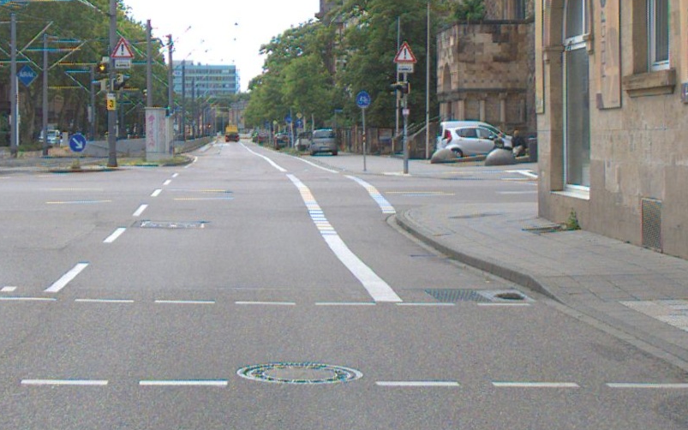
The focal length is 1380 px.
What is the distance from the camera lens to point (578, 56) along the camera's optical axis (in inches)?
837

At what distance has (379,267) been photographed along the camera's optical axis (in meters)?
16.0

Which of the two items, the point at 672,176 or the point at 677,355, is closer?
the point at 677,355

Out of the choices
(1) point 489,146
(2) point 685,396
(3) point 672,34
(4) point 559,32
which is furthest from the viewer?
(1) point 489,146

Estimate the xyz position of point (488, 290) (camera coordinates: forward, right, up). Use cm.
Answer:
(1344, 138, -69)

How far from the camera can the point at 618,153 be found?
17799 mm

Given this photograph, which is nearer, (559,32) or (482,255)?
(482,255)

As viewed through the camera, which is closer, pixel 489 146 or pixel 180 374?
pixel 180 374

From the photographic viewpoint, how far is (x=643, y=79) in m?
16.3

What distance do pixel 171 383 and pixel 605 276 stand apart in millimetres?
6556

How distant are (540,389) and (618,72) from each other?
10.1 m

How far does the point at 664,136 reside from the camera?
1591cm

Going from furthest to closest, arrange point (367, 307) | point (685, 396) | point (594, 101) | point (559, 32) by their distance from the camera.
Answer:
point (559, 32), point (594, 101), point (367, 307), point (685, 396)

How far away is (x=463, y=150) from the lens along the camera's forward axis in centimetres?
6465

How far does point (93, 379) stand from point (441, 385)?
2049 mm

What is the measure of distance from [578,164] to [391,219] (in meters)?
4.17

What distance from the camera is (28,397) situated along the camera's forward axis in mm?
7619

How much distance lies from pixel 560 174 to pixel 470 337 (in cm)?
1152

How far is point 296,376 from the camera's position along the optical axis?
8.40m

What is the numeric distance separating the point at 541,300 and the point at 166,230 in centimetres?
995

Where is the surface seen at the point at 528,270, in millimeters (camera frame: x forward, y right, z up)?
(14407, 1880, -531)

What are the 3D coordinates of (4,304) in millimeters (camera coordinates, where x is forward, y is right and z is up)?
(11636, -2874, -728)

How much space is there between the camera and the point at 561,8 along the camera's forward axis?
831 inches
